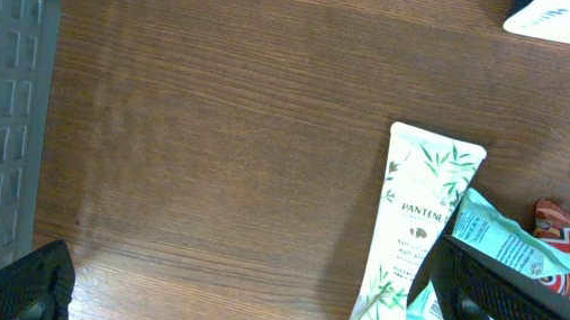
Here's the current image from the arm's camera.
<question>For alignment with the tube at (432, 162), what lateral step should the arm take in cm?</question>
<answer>14.5 cm to the right.</answer>
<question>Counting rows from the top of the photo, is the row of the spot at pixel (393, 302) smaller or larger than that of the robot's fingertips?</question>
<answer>Larger.</answer>
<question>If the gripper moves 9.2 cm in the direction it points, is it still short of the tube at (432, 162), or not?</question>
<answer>Yep</answer>
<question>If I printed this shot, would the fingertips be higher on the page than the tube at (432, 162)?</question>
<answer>Nope.</answer>
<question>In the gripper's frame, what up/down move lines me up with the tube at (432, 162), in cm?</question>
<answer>8.2 cm down.</answer>
